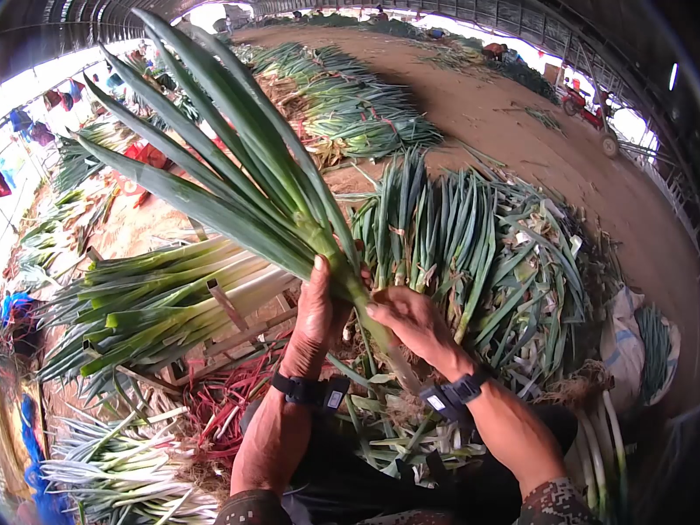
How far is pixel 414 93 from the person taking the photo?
7.844ft

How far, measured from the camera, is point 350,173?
4.657 feet

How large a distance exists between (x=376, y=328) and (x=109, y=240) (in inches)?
65.05

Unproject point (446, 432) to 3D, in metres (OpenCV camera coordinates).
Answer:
(0.302, 0.507, 0.651)

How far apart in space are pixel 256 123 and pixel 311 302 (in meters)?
0.236

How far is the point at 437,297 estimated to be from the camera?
866mm

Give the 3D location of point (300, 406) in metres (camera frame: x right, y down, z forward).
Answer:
(-0.061, 0.190, 0.312)

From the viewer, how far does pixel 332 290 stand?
34.2cm

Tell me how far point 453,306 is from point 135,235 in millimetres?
1593

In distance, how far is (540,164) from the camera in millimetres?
1797

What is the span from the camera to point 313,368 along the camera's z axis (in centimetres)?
33.8

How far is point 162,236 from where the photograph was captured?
113.3 centimetres

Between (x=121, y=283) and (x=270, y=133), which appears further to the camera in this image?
(x=121, y=283)

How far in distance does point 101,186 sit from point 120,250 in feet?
2.894

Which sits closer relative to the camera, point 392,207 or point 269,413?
point 269,413

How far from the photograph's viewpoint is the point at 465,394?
0.285 m

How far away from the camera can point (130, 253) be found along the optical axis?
1084 millimetres

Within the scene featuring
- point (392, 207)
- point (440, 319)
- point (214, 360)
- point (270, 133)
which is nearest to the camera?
point (270, 133)

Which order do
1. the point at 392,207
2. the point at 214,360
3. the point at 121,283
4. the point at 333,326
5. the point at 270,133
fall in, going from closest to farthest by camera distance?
the point at 270,133
the point at 333,326
the point at 121,283
the point at 214,360
the point at 392,207

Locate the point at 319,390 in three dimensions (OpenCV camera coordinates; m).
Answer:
(-0.038, 0.174, 0.336)

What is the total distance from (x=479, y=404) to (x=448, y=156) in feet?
5.655

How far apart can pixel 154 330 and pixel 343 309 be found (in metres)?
0.466

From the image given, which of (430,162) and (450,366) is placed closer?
(450,366)
